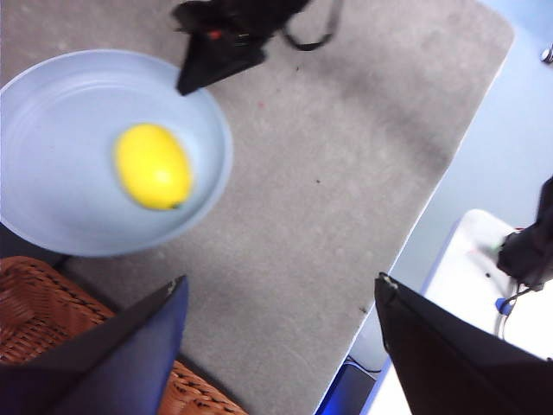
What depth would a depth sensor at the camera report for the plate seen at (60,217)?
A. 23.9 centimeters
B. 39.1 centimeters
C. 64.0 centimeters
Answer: B.
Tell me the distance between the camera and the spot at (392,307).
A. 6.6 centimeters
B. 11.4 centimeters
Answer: B.
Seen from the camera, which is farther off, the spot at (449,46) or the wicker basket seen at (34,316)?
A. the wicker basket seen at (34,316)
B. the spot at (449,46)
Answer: B.
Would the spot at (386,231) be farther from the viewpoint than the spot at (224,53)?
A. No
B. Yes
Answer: B.
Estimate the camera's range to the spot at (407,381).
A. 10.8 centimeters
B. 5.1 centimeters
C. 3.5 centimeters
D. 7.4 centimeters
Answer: A.
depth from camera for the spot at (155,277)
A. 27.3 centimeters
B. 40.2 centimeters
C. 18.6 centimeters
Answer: B.
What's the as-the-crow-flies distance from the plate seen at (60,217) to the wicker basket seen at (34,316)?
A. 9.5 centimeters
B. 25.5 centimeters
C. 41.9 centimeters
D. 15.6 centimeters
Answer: A.
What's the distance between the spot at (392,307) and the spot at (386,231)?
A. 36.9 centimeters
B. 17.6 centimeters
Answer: A.
